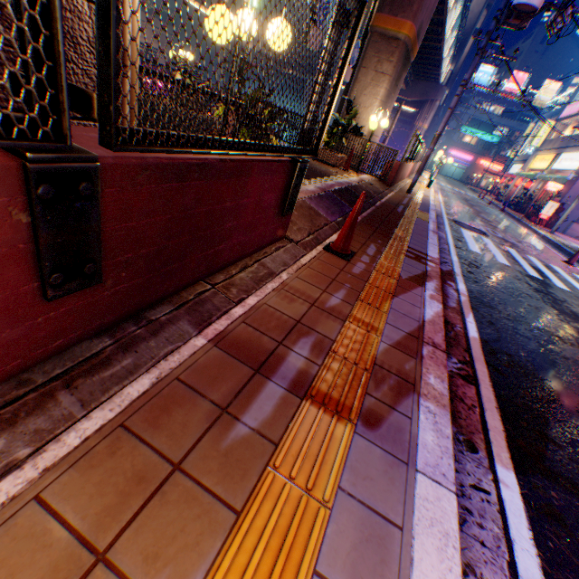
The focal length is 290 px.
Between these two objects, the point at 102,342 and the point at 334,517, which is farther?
the point at 102,342

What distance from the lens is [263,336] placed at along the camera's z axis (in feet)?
6.97

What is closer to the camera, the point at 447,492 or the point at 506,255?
the point at 447,492

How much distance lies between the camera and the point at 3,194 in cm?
98

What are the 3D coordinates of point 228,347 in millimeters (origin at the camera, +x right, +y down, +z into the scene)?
(-407, 389, 1929)

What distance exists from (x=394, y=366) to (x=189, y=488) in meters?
1.67

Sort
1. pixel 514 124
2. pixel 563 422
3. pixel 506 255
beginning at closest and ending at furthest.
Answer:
1. pixel 563 422
2. pixel 506 255
3. pixel 514 124

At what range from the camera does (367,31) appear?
11141mm

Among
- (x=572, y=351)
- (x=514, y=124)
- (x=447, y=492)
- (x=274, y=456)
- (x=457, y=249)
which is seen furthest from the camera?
(x=514, y=124)

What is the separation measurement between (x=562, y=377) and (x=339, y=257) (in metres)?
2.99

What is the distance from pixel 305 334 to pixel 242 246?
1.07 metres

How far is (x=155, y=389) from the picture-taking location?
60.1 inches

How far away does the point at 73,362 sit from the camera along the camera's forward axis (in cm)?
146

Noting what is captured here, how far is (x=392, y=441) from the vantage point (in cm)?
170

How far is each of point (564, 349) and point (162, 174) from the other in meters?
5.51

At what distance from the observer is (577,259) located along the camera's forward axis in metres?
12.2

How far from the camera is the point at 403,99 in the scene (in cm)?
3681

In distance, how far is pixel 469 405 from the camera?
2.48 m

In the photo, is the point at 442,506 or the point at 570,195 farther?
the point at 570,195

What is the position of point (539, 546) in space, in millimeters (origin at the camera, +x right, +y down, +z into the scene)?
(1437, 1479, 1663)

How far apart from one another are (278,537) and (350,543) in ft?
1.04

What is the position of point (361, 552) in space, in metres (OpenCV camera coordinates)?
(0.30, 1.09, 1.20)

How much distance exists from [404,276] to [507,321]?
1853 millimetres
